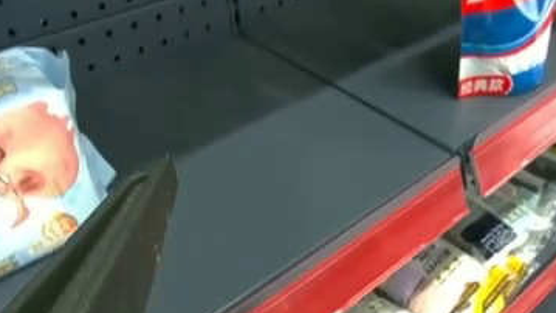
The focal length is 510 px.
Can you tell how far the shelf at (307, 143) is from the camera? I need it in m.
0.408 metres
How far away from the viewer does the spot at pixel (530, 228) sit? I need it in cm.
73.4 centimetres
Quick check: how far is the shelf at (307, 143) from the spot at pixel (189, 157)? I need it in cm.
9.3 centimetres
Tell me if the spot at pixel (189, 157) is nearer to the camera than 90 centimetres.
yep
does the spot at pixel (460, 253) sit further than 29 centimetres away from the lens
yep
